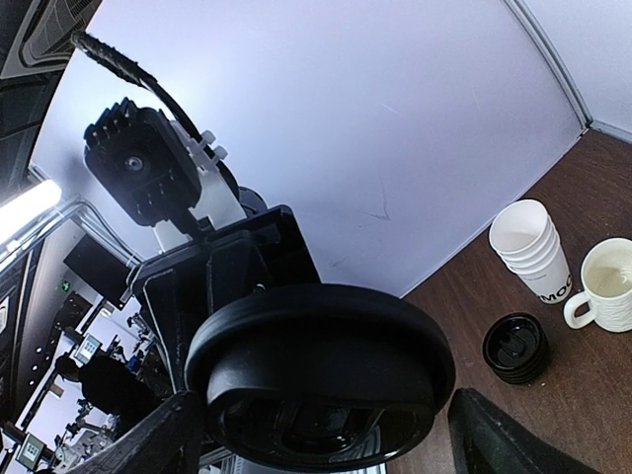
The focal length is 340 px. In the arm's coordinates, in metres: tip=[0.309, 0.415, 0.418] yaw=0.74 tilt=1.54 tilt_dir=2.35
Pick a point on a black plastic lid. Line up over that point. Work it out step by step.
Black plastic lid: at (514, 345)
Spot straight below the gripper: (326, 413)
Error right in the picture ≈ 0.030 m
Error up in the picture ≈ 0.221 m
Picture right, in the arm's axes = (cos(yaw), sin(yaw)) = (cos(0.74), sin(0.74)) = (0.738, 0.674)
Picture up, in the arm's axes = (-sin(yaw), cos(yaw)) = (-0.674, 0.738)
Move = error right × picture right + error up × picture up = 0.030 × (0.738, 0.674) + 0.221 × (-0.674, 0.738) = (-0.127, 0.183) m
New position = tip + move = (0.309, 0.415) + (-0.127, 0.183) = (0.182, 0.598) m
Length of the move = √((-0.127)² + 0.183²) = 0.223 m
Lined up before moving (within 0.02 m)? 0.223 ≥ 0.02, so no
